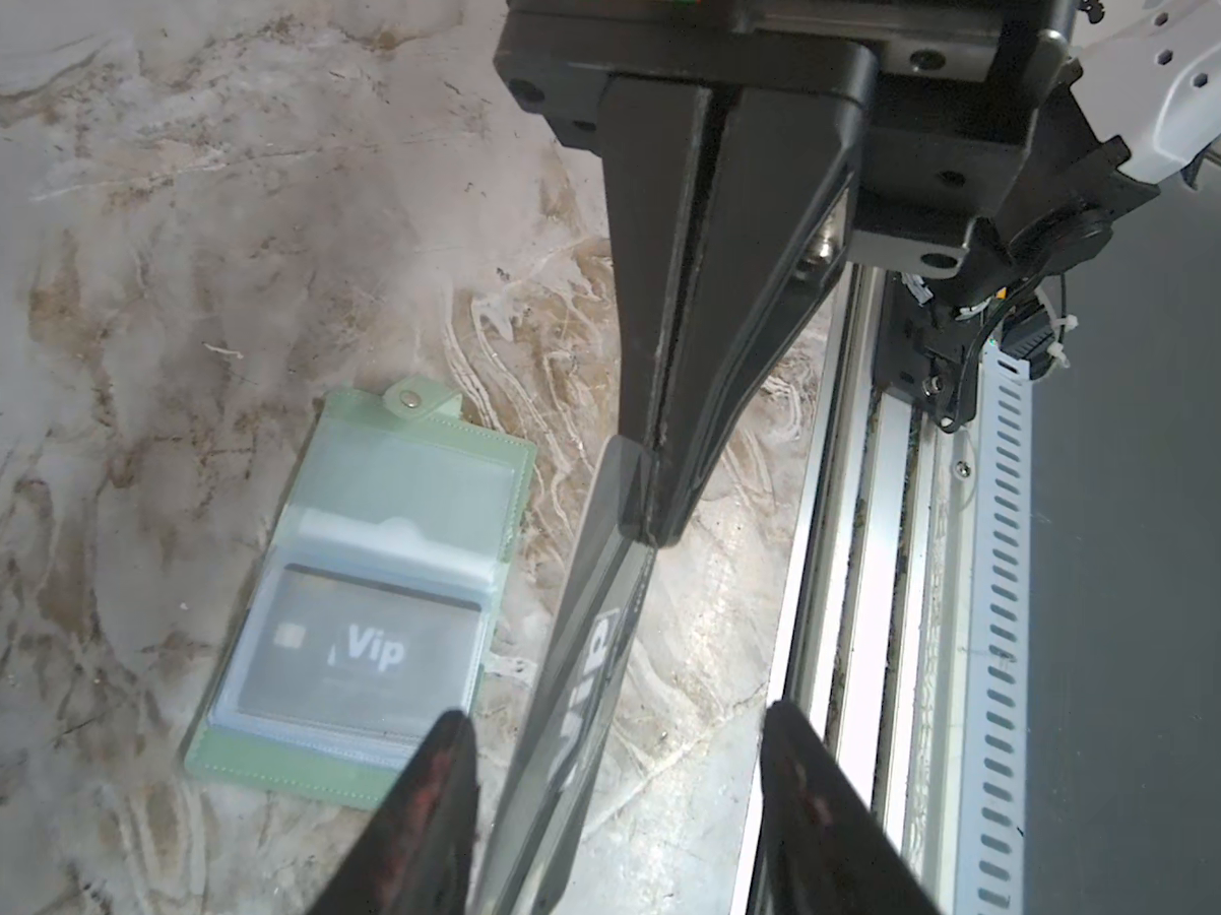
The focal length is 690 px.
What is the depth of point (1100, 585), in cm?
42.8
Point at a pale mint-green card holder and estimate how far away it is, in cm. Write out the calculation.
Position in the image: (382, 576)
Opposite edges: (265, 557), (487, 646)
Apparent size = √((487 − 265)² + (646 − 557)²) = 239 px
Physical size ≈ 10.2 cm
Distance from the camera = focal length × physical size / apparent size = 690 × 10.2 / 239 = 29.4 cm
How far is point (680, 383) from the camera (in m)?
0.13
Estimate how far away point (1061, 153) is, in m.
0.36
